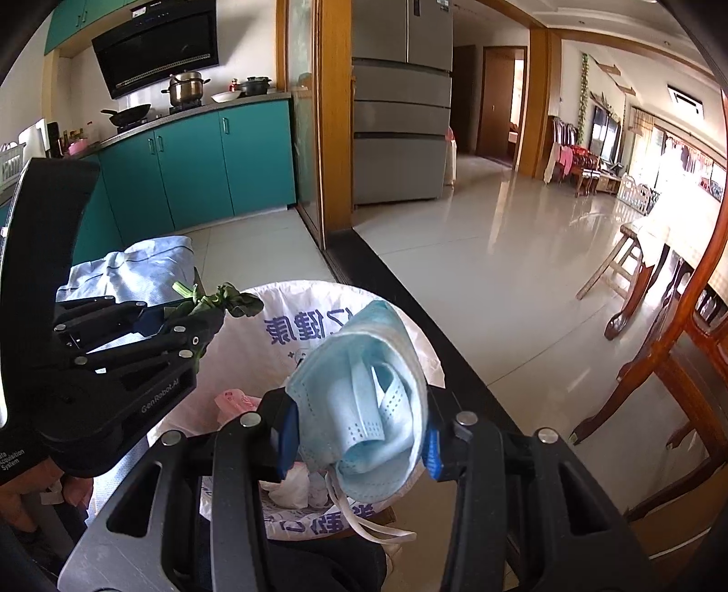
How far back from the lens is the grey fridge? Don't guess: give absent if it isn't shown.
148.3 cm
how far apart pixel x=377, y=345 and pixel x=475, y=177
314.7 cm
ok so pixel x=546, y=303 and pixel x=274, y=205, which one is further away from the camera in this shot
Pixel x=274, y=205
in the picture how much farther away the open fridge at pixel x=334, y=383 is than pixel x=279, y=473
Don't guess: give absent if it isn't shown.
absent
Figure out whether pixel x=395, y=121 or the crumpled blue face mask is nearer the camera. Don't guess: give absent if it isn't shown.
The crumpled blue face mask
